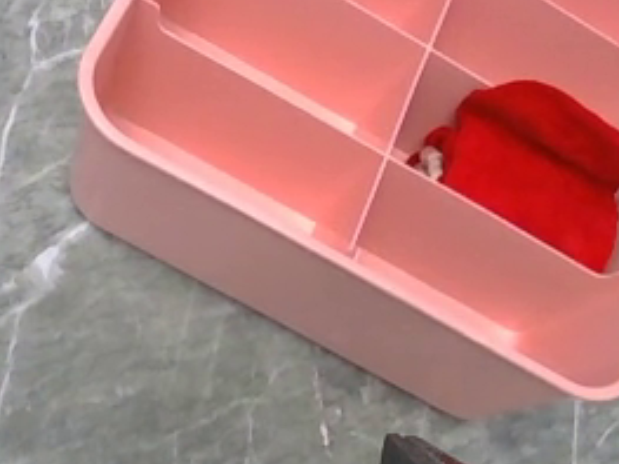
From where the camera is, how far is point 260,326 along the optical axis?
399mm

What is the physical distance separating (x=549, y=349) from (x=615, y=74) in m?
0.138

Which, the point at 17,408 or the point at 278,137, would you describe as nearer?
the point at 17,408

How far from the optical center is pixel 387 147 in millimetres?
377

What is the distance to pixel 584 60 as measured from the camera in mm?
465

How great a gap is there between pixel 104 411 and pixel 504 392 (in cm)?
15.6

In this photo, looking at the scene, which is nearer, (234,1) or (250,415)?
(250,415)

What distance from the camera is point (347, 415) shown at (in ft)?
1.308

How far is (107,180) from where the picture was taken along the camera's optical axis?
343 mm

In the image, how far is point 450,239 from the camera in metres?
0.403

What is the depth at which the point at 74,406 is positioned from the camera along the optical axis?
0.351 metres

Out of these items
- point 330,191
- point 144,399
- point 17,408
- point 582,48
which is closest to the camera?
point 17,408

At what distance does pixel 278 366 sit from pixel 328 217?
6.7 centimetres

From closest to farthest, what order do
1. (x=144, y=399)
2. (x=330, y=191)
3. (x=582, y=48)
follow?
(x=144, y=399), (x=330, y=191), (x=582, y=48)

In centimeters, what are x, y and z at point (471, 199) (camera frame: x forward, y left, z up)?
(39.1, -6.4, 1.2)

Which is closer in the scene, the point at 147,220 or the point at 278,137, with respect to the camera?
the point at 147,220

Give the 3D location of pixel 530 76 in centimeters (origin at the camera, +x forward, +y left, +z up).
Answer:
(48.3, -10.5, 7.4)

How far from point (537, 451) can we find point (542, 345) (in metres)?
0.051

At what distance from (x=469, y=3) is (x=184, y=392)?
8.89 inches

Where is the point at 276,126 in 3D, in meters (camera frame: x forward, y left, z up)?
(0.379, 0.014, 0.042)

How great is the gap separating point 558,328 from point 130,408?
0.616ft

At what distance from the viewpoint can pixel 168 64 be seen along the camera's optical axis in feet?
1.210

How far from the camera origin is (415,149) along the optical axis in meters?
0.439
